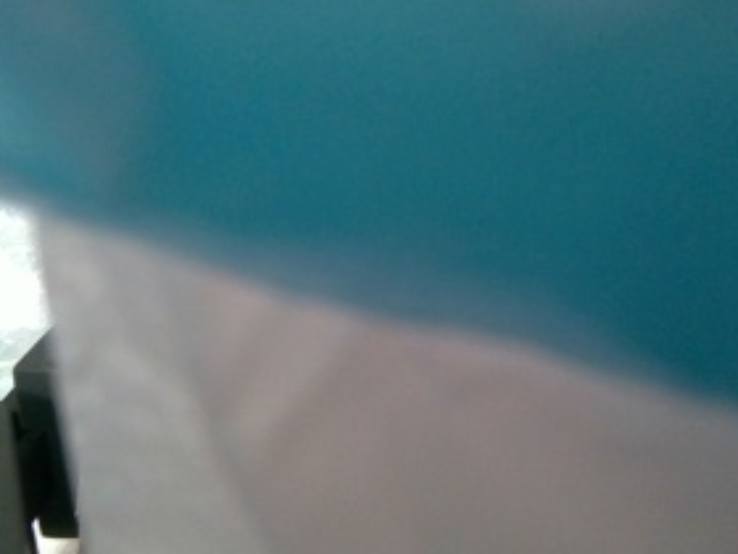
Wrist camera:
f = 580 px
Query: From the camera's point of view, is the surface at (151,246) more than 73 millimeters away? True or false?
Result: true
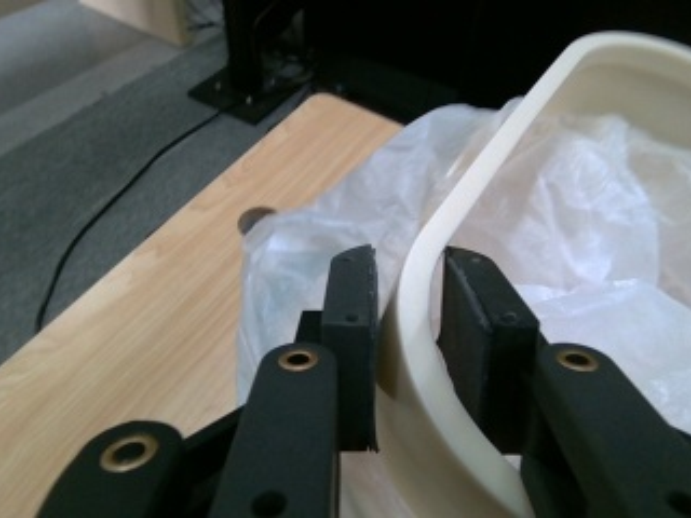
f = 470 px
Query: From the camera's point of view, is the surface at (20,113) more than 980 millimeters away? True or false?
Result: true
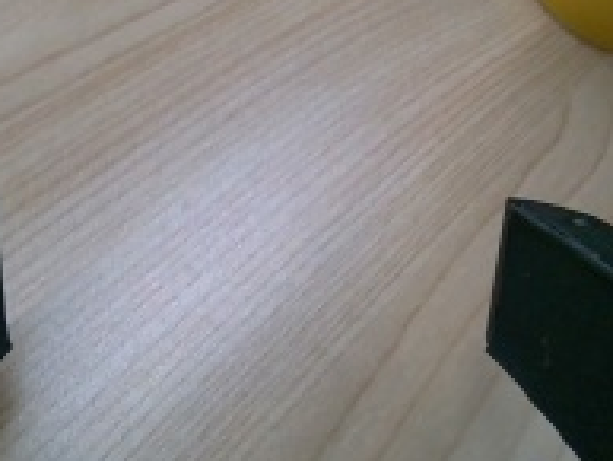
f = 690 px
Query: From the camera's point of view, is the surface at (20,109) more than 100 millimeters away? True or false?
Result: true
